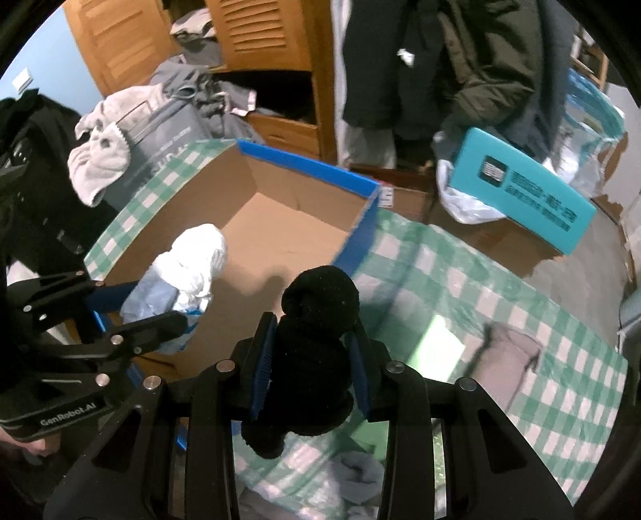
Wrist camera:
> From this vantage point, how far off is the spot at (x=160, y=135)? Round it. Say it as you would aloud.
forty-eight centimetres
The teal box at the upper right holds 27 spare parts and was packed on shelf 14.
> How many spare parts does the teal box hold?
The teal box holds 27 spare parts.
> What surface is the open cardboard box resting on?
It is resting on a surface covered with a green and white checked cloth.
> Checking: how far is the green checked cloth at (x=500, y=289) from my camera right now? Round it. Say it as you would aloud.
twenty-six centimetres
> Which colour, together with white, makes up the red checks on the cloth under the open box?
Green
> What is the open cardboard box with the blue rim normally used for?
It is normally used for storing or carrying things.
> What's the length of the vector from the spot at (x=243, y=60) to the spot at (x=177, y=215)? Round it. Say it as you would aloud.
sixty-nine centimetres
